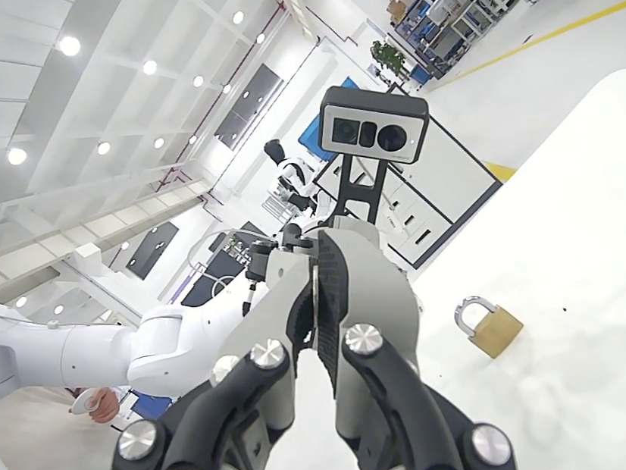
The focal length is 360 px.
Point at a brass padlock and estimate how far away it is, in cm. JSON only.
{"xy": [493, 335], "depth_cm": 34.0}
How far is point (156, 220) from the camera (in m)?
6.215
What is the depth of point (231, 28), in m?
5.502
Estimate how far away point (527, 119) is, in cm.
254.5
